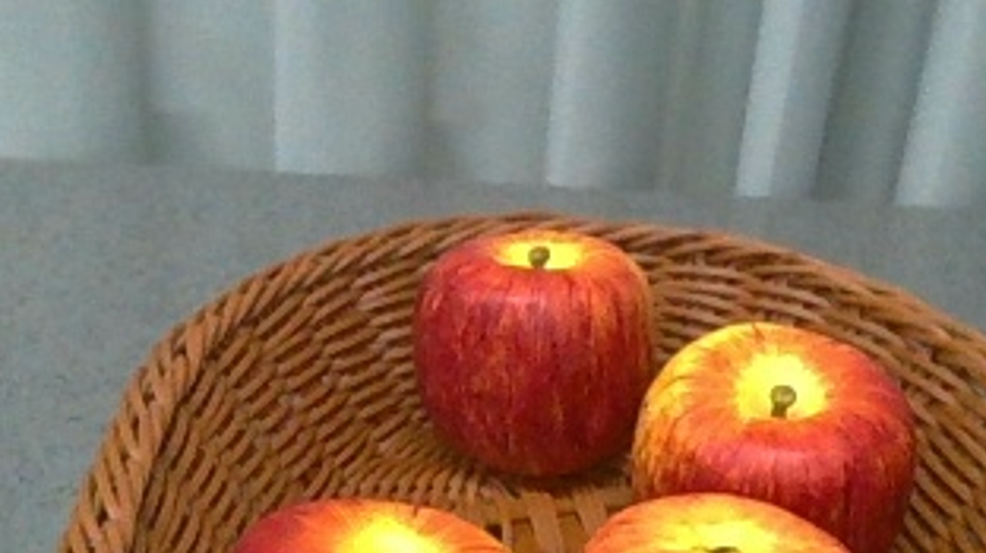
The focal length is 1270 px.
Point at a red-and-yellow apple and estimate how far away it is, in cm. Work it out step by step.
Location: (532, 317)
Opposite edges: (534, 232), (534, 475)
Size in pixels = 475 − 232 = 243 px
Physical size ≈ 7.0 cm
Distance from the camera = focal length × physical size / size in pixels = 1270 × 7.0 / 243 = 36.6 cm
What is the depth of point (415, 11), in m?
0.631
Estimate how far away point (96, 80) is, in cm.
65.2
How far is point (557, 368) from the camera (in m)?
0.342
